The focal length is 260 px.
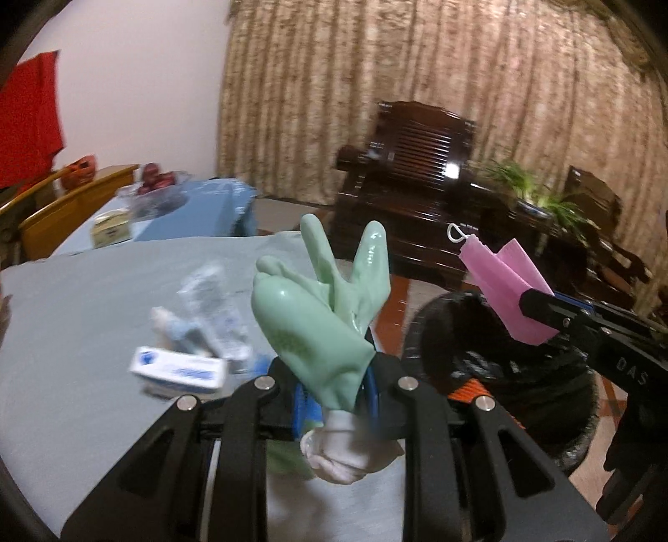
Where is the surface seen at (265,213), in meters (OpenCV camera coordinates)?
(-0.564, -0.482, 1.963)

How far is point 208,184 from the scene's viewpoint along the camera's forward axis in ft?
2.899

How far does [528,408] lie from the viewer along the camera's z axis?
28.1cm

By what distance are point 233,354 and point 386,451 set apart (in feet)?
0.717

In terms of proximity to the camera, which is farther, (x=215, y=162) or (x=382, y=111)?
(x=215, y=162)

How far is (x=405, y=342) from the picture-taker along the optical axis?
0.297 m

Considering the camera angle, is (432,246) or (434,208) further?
(434,208)

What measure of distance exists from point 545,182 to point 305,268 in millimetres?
2077

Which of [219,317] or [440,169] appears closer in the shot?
[219,317]

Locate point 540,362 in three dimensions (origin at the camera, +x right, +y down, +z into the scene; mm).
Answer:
(354, 153, 320)

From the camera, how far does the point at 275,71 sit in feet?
5.476

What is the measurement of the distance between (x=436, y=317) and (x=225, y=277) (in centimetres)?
34.4

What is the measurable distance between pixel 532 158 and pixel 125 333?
2.325 metres

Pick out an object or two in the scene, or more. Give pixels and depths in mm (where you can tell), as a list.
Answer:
- tabletop (83, 292)
- small white-and-blue box (177, 369): 194 mm
- green rubber glove (317, 317): 78 mm

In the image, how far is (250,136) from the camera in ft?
6.692

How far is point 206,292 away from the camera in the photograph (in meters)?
0.217

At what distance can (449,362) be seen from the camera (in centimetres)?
41.7

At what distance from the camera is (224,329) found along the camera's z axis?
9.61 inches
